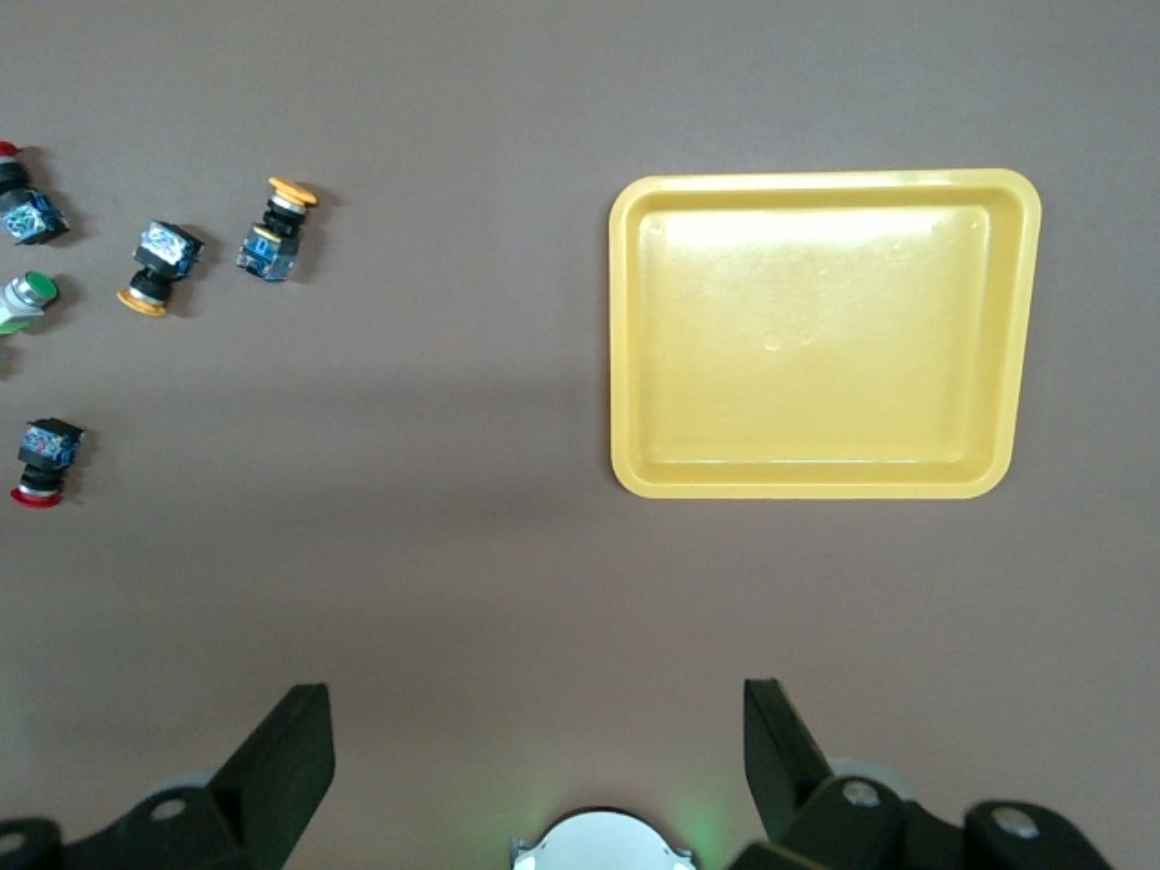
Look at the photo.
width (the yellow tray): 33.3cm.
depth reading for the yellow tray: 58.9cm.
